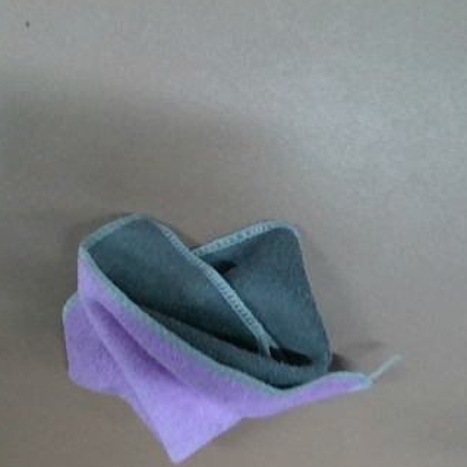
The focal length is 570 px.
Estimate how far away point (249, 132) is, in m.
0.277
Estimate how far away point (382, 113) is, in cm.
27.1
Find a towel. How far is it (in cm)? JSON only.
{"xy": [210, 338], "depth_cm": 26.0}
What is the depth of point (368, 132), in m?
0.274
